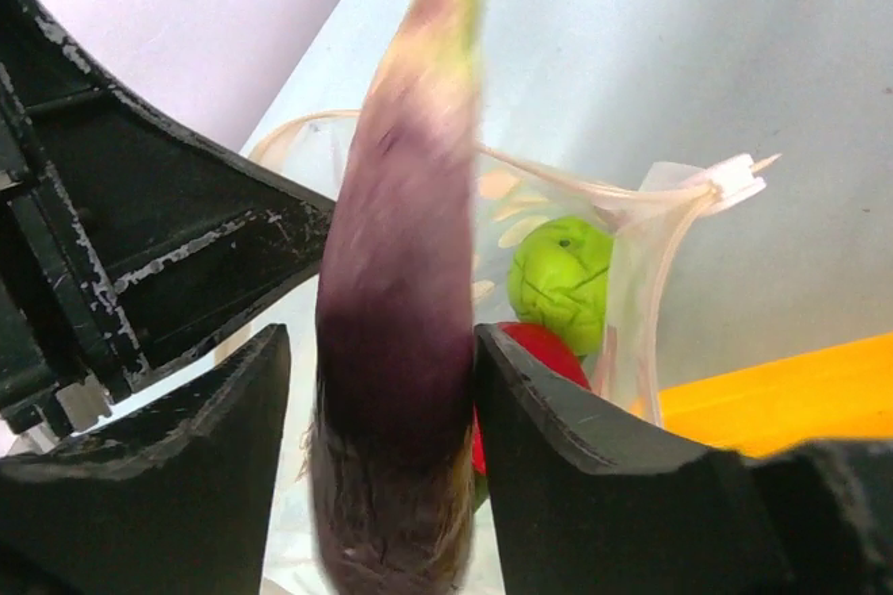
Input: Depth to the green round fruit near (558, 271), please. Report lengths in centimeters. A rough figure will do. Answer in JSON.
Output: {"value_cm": 28}
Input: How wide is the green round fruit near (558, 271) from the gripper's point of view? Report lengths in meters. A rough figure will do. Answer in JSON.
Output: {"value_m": 0.05}
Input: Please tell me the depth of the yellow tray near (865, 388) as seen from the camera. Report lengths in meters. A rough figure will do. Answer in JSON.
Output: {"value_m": 0.24}
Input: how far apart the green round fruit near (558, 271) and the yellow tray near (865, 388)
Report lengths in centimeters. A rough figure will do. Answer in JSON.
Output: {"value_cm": 13}
